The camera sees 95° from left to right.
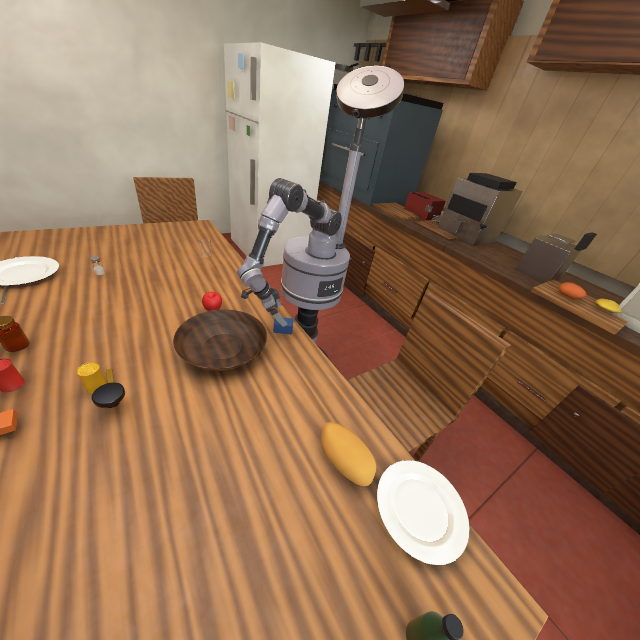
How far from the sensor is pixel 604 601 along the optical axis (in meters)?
1.382

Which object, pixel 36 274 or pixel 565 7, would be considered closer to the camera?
pixel 36 274

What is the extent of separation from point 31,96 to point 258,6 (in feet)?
7.364

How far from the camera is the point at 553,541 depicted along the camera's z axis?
5.104 feet

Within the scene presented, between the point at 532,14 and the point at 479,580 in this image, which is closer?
the point at 479,580

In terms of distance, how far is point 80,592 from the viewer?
0.604 m

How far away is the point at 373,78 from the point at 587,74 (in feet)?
6.668

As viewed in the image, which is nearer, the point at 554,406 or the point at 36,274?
the point at 36,274

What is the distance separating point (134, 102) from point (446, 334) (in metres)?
3.525

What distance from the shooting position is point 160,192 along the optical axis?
2376 mm

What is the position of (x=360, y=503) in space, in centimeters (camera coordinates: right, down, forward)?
(11.5, 51.9, 81.9)

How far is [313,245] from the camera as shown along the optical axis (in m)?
1.389

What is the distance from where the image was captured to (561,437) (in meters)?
1.848

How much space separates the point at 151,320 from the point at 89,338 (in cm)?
22.6

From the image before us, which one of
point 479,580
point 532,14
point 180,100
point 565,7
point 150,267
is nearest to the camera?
point 479,580

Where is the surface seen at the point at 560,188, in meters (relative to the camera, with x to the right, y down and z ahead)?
(1.907, -1.043, 2.296)

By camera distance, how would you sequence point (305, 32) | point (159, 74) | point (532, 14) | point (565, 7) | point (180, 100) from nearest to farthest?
point (565, 7) < point (532, 14) < point (159, 74) < point (180, 100) < point (305, 32)

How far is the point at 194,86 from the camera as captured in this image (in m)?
2.969

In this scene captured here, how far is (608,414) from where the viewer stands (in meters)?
1.624

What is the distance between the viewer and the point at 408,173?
283.9cm

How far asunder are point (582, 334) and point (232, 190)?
3533mm

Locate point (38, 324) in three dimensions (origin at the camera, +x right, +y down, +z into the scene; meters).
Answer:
(-1.131, 0.018, 1.164)

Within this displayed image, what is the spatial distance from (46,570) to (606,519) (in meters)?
2.579
